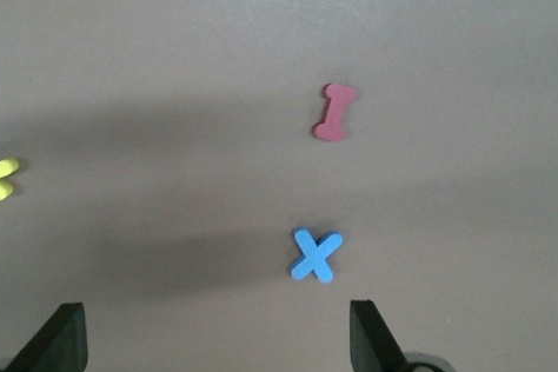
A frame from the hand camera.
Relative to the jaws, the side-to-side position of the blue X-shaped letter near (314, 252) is 5.1 cm right.
